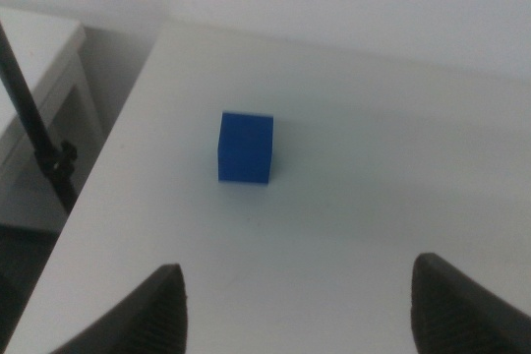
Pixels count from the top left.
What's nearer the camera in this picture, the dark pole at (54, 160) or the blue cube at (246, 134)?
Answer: The blue cube.
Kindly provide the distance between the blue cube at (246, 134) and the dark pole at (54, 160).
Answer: 238mm.
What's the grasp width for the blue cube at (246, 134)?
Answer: 48mm.
